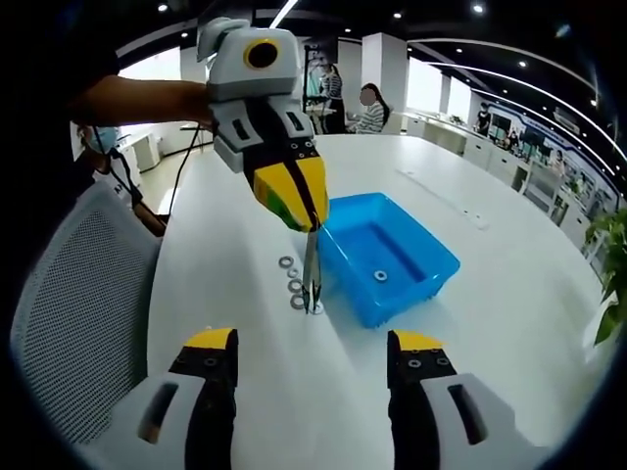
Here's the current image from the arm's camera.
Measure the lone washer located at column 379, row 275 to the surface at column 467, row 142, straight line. 106.5 in.
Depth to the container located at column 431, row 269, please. 8.8 in.
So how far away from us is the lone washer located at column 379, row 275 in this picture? 9.5 in.
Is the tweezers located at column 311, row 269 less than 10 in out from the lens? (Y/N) Y.
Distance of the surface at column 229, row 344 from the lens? 3.4 in.
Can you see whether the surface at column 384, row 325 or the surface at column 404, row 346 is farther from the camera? The surface at column 384, row 325.
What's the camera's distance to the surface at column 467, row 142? 71.9 in.
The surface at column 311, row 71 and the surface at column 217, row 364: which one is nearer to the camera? The surface at column 217, row 364.
